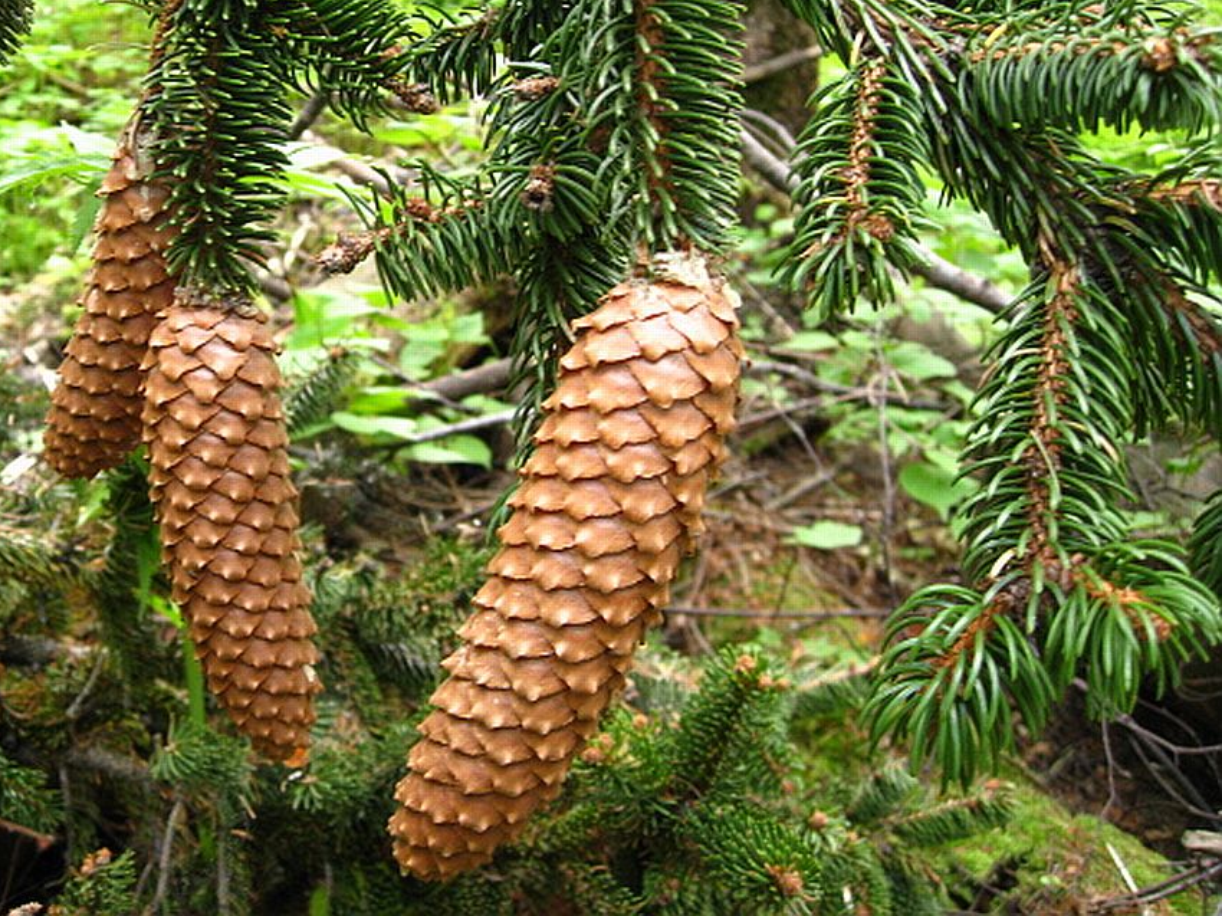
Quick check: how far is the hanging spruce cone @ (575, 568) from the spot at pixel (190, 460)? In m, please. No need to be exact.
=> The hanging spruce cone @ (575, 568) and the spot at pixel (190, 460) sit about 0.09 m from each other.
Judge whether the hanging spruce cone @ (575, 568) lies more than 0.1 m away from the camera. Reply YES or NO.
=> YES
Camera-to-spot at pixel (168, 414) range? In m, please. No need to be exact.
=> By my estimate, the spot at pixel (168, 414) is 0.35 m from the camera.
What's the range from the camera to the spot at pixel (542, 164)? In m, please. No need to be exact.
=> The z-distance from the camera to the spot at pixel (542, 164) is 0.33 m.
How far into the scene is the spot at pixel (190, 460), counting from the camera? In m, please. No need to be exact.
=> Looking through the camera, the spot at pixel (190, 460) is about 0.35 m away.
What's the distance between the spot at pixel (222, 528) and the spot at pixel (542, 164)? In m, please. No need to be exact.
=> The distance of the spot at pixel (222, 528) from the spot at pixel (542, 164) is about 0.10 m.
